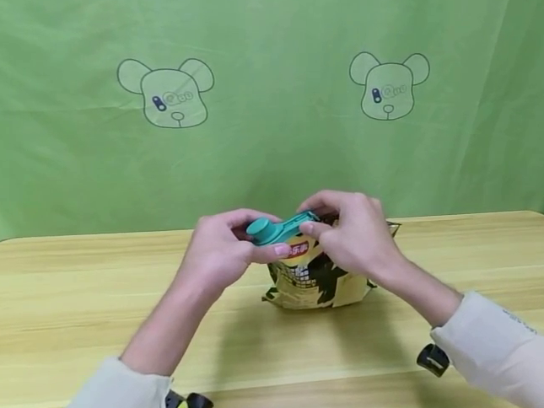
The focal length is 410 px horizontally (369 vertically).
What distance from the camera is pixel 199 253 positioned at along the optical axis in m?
0.419

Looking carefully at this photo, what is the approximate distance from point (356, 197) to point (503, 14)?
0.385 m

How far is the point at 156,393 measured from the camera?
1.193ft

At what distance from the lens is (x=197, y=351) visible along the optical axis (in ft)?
1.859

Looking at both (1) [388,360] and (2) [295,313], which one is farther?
(2) [295,313]

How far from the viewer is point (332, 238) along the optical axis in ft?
1.299

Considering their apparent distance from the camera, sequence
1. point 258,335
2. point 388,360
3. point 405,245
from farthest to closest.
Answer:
point 405,245 > point 258,335 > point 388,360

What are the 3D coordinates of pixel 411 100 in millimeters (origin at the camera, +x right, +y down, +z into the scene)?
(215, -179, 602)

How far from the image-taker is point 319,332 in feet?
1.857

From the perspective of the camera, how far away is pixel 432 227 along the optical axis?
0.718 metres

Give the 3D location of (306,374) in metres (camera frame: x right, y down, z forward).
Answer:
(0.044, 0.235, 0.515)

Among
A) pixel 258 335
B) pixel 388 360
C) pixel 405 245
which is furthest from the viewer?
pixel 405 245

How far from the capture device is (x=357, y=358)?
0.522 metres

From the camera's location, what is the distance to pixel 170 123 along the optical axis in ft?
2.090

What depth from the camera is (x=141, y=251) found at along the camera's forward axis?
2.279ft

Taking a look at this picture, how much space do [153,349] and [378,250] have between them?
0.213 metres

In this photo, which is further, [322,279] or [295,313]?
[295,313]

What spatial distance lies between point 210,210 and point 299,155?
198mm

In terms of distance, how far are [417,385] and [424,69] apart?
480 millimetres

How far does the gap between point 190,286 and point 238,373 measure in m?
0.202

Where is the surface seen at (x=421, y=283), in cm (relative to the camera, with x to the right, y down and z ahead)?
(13.2, 7.8, 34.6)

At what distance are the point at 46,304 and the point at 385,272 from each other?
1.624 ft
